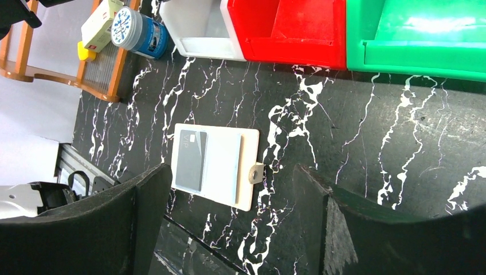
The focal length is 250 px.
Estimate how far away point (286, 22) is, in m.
0.30
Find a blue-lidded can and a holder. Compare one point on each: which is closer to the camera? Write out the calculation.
Blue-lidded can: pixel (141, 31), depth ≈ 39.4 cm
Holder: pixel (218, 165), depth ≈ 33.9 cm
Comparison: 33.9 < 39.4
Closer: holder
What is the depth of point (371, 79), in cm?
24.5
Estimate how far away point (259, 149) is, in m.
0.32
